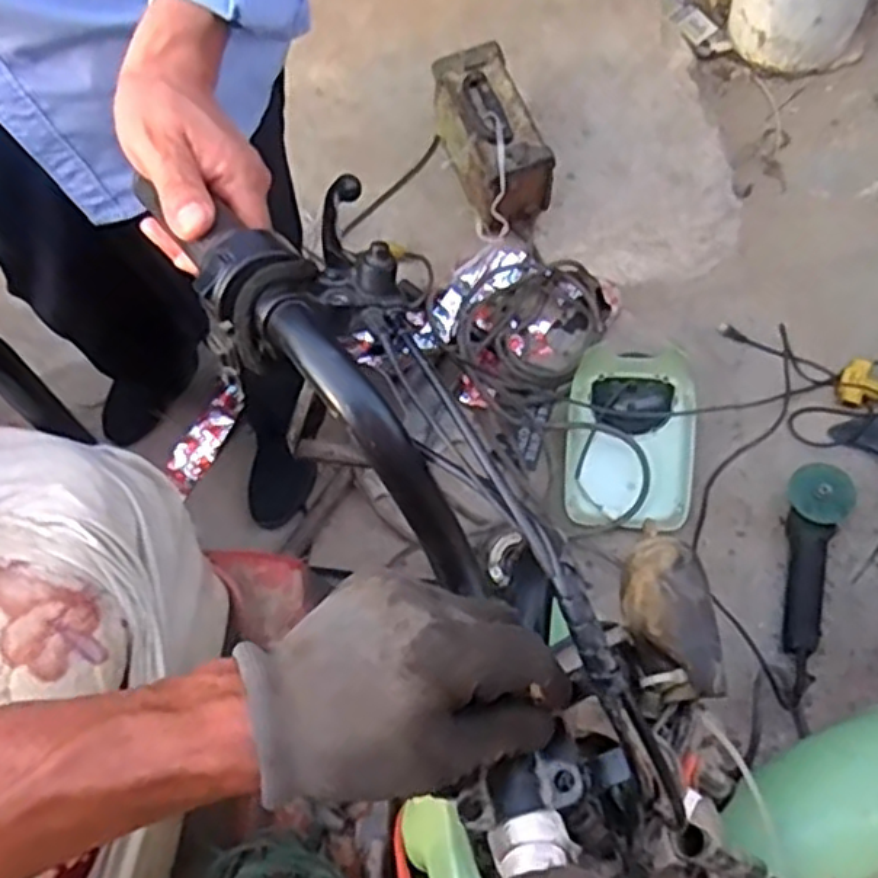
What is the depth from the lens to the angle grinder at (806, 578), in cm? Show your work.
Opposite edges: (812, 463), (800, 698)
Physical size parallel to the image plane ≈ 37.6 cm
Size in the image = sqrt((812 - 800)^2 + (698 - 463)^2) = 235 px
Focal length ≈ 860 px
Distance = focal length * physical size / size in the image = 860 * 37.6 / 235 = 137.6 cm
